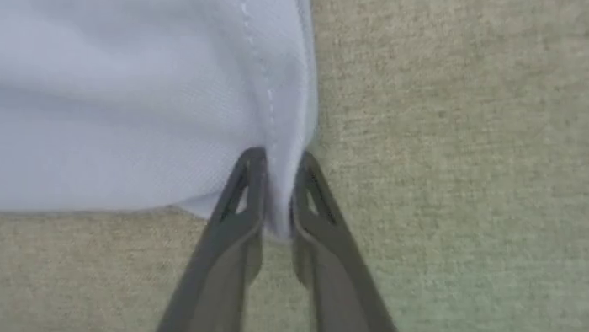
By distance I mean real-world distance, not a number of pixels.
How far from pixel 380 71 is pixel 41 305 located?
149mm

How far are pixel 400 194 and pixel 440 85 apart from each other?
0.104 ft

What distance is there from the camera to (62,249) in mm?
146

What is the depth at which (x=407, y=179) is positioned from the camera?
0.390 ft

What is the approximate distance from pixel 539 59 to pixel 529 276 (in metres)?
0.060

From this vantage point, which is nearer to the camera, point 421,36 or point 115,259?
point 421,36

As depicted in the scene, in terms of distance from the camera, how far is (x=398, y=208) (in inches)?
4.81

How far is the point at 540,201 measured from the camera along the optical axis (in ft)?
0.382

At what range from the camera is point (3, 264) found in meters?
0.151

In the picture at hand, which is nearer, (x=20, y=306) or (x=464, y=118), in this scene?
(x=464, y=118)

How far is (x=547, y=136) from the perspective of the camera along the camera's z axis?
111 millimetres

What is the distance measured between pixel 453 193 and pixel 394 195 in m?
0.016

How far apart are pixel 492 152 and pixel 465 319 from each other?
0.051 metres

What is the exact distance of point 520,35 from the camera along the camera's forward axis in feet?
0.340

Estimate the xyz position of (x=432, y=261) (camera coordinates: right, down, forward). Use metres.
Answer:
(0.039, 0.027, 0.126)

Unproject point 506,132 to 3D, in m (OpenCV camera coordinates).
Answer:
(0.055, -0.009, 0.112)

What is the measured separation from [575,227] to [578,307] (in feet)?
0.081

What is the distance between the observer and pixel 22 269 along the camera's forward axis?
0.494ft

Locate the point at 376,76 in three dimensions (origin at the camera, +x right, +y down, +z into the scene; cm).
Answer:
(2.2, -2.4, 11.1)

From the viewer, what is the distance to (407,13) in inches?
4.14

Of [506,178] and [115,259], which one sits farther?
[115,259]
